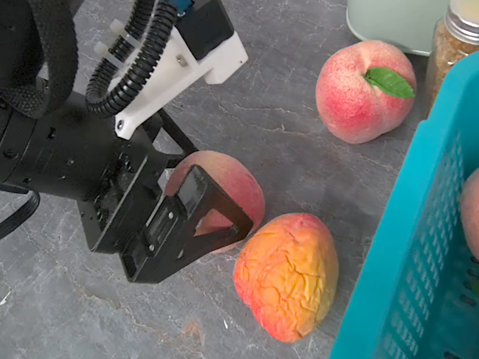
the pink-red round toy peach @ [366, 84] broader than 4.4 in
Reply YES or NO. NO
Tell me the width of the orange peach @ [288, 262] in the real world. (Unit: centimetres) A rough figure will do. I'd put it at 7 cm.
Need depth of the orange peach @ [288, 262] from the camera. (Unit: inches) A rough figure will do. The camera is 9 in from the orange peach @ [288, 262].
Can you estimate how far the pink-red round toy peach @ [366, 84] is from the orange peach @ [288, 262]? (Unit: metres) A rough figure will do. Close to 0.14 m.
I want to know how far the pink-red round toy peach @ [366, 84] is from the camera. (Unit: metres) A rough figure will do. About 0.28 m from the camera.
